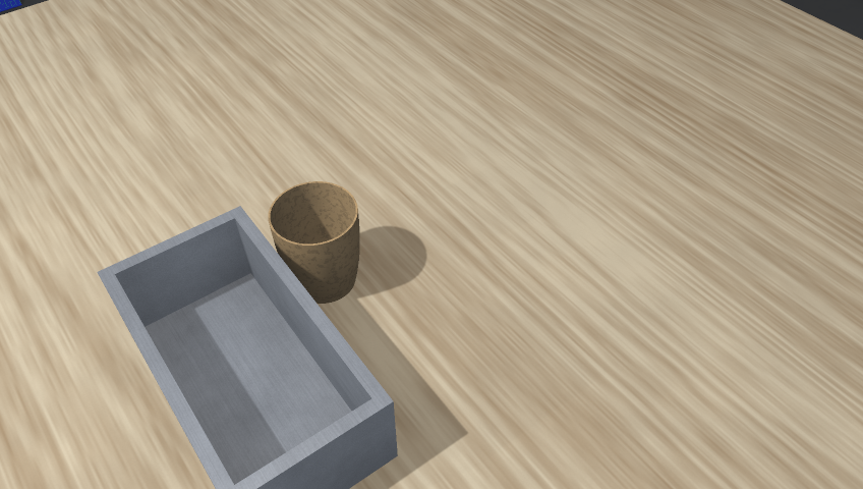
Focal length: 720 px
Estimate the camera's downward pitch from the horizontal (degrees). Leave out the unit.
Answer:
48
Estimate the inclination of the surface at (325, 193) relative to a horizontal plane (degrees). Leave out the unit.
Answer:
89
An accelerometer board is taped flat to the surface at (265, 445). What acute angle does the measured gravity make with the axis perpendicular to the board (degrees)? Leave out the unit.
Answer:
0
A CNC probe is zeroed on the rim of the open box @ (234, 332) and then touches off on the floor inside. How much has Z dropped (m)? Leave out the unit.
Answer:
0.05
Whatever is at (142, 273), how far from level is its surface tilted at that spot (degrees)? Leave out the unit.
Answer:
90
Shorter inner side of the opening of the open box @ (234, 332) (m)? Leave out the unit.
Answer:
0.07
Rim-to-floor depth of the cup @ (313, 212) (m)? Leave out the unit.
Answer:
0.05
